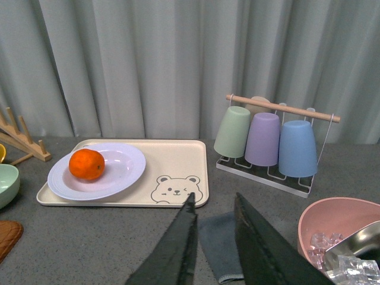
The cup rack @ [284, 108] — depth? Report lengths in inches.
Looks like 21.2 in.
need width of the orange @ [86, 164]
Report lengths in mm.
78 mm wide.
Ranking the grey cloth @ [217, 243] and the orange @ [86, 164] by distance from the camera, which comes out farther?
The more distant is the orange.
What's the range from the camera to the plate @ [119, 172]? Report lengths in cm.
About 60.7 cm from the camera.
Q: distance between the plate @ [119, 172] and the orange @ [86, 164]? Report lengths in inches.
I'd say 3.6 in.
